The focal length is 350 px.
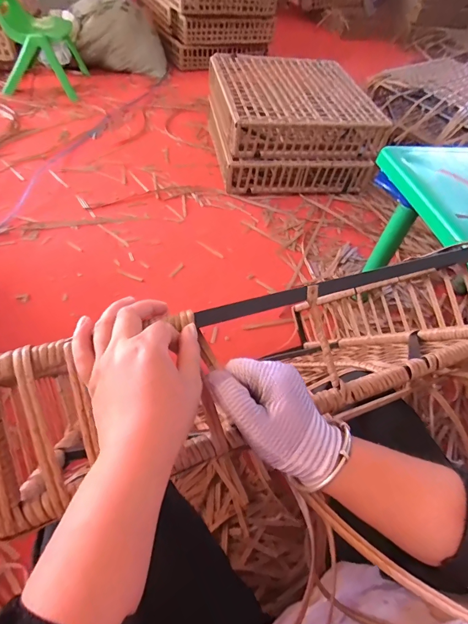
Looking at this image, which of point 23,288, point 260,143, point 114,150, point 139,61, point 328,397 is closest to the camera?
point 328,397

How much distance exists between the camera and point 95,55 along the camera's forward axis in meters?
2.194

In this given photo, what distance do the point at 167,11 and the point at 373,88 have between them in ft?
4.803

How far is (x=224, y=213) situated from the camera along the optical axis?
1.457 meters

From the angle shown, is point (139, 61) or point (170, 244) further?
point (139, 61)

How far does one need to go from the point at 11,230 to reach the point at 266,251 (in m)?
0.981

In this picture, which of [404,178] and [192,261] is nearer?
[404,178]

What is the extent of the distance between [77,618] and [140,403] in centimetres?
11.1

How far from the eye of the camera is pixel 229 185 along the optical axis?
1.497 metres

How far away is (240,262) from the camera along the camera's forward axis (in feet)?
4.240

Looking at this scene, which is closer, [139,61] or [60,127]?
[60,127]

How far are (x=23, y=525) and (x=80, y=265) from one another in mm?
1077

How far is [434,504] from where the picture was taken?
0.252 metres

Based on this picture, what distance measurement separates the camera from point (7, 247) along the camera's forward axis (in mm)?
1278

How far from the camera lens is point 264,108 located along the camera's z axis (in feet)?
4.491

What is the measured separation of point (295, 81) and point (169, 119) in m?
0.746

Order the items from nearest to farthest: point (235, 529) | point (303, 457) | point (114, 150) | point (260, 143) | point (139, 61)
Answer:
point (303, 457) → point (235, 529) → point (260, 143) → point (114, 150) → point (139, 61)

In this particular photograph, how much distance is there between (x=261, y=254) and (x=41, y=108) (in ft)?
5.270

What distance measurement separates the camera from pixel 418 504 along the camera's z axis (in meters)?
0.253

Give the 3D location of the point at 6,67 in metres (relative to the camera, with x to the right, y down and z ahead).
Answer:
(-1.407, -1.516, 2.141)

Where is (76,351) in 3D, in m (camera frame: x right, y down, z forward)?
(-0.125, 0.031, 0.274)

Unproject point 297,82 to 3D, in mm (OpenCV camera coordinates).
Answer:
(285, -1029, 1551)

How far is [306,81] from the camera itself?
1565mm
